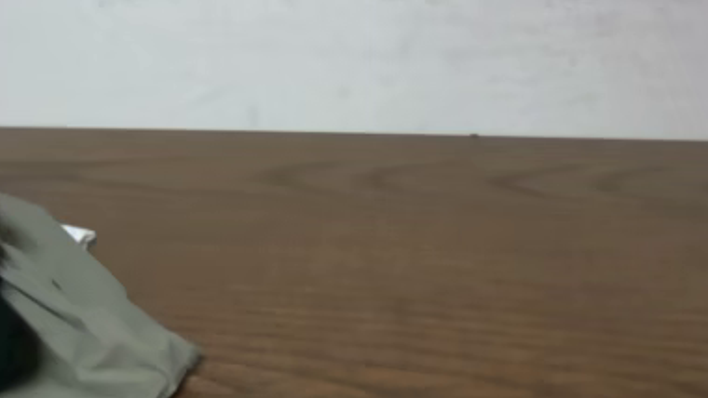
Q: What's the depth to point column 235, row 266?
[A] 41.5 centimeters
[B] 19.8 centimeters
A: A
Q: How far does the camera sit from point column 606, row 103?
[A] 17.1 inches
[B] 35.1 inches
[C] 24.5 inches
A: C
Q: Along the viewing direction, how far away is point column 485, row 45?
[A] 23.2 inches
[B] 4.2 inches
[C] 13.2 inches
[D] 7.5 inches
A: A
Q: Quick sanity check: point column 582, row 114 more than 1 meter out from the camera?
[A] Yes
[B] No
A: B
